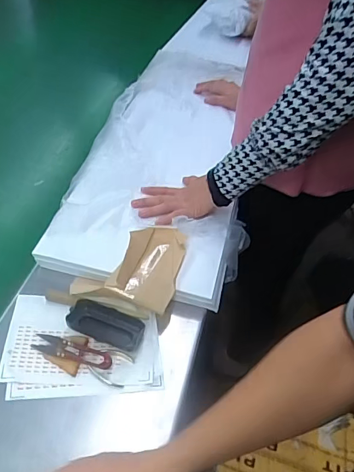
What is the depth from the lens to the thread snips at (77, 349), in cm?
58.7
